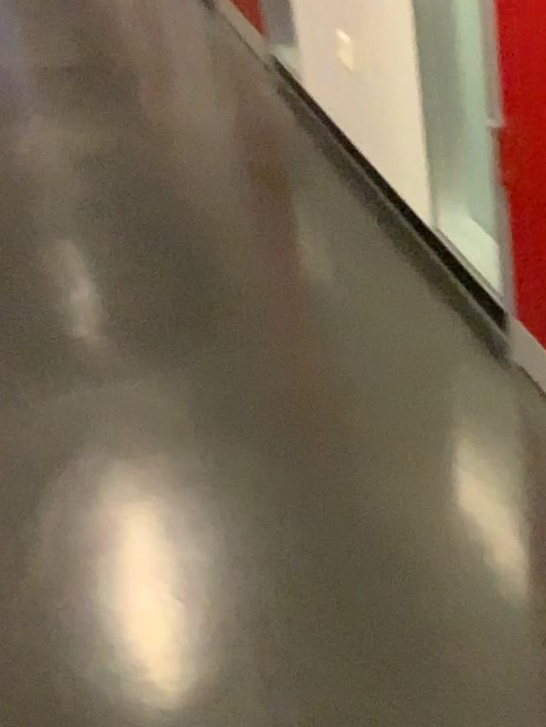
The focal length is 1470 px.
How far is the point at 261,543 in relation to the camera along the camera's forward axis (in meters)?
2.46

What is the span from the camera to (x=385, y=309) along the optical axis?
318cm

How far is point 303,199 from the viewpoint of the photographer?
3855 millimetres

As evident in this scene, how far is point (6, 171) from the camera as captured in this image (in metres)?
4.34

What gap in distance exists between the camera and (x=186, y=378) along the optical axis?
303cm

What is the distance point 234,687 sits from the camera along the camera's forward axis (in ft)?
7.00

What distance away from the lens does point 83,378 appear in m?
3.09

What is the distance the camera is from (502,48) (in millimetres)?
2553

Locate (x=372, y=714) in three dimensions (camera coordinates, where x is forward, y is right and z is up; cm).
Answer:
(204, 14, -49)

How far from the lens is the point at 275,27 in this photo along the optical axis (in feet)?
15.8

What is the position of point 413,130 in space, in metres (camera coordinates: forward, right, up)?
(3.41, 0.33, 0.54)
